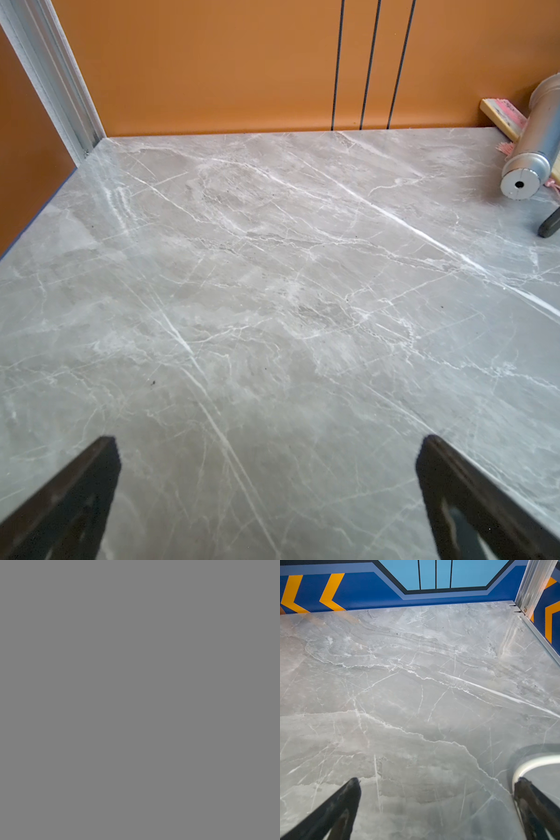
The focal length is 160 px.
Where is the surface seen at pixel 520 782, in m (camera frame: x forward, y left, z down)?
(0.085, -0.058, 0.044)

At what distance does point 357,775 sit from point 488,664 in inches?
9.02

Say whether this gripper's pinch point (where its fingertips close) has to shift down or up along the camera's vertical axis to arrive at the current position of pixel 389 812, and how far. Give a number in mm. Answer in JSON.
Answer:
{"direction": "down", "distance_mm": 48}

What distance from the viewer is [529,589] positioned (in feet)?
1.148

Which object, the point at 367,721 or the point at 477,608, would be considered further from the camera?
the point at 477,608

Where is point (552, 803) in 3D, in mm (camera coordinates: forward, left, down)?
(66, -60, 44)

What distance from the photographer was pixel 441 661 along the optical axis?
0.256 meters

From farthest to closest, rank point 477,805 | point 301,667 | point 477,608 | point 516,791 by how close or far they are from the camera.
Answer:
1. point 477,608
2. point 301,667
3. point 477,805
4. point 516,791

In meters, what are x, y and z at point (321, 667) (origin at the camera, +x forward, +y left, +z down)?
(0.267, 0.154, -0.048)

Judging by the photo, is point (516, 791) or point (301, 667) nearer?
point (516, 791)

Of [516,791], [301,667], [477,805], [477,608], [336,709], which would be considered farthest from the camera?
[477,608]

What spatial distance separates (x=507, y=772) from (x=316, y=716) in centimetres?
23.5

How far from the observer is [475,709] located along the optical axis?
20.1 centimetres

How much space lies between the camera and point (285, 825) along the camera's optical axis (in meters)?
0.156

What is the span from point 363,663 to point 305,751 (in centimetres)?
13.7

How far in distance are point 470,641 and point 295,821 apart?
31.3 cm

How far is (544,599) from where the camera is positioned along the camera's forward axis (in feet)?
1.094

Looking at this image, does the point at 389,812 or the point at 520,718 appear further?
the point at 520,718

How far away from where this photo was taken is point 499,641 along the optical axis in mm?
274

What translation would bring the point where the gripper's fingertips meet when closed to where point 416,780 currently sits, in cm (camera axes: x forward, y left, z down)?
(6.8, 1.4, 2.8)

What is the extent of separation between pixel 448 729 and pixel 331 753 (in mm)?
135

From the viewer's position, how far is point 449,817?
0.471ft

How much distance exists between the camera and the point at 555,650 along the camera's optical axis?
0.317 metres

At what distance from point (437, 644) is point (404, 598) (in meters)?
0.188

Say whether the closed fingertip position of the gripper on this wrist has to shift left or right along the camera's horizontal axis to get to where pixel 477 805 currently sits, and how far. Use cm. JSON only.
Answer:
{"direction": "right", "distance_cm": 4.3}

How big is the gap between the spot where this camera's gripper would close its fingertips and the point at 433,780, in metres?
0.072

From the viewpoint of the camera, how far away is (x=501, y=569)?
343 mm
